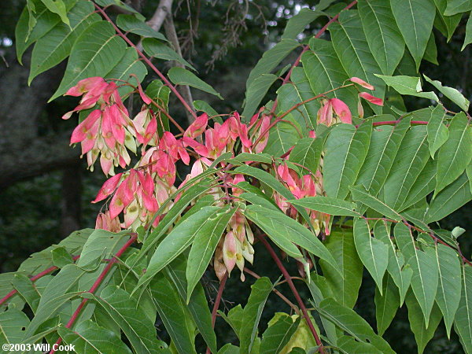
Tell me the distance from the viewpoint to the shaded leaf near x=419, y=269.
78.9 centimetres, roughly.

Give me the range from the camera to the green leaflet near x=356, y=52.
Estimated at 101.6 centimetres.

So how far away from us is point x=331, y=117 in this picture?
Maybe 94.1 centimetres.

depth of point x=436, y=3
It's about 97.9 centimetres away.

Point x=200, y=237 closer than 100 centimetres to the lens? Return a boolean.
True

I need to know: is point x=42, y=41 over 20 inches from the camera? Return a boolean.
True

